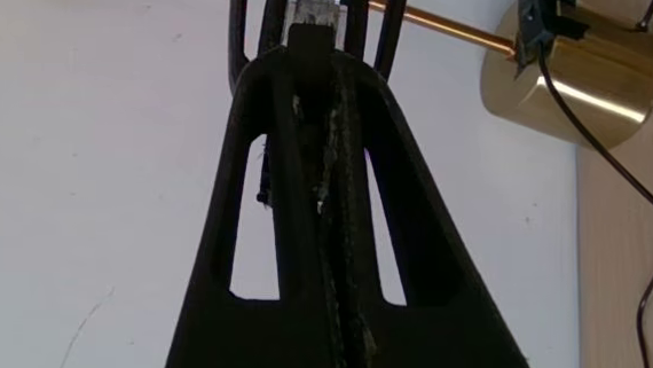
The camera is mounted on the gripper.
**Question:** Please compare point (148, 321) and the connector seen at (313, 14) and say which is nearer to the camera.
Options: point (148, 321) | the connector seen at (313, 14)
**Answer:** the connector seen at (313, 14)

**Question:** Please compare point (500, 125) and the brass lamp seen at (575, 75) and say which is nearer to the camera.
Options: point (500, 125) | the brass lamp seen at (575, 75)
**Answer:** the brass lamp seen at (575, 75)

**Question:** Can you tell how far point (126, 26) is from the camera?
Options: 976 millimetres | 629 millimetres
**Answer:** 629 millimetres

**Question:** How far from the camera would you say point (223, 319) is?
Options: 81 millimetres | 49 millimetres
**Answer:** 81 millimetres

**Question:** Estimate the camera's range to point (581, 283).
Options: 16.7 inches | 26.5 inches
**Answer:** 26.5 inches

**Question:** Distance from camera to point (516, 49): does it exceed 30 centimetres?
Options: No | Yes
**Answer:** Yes

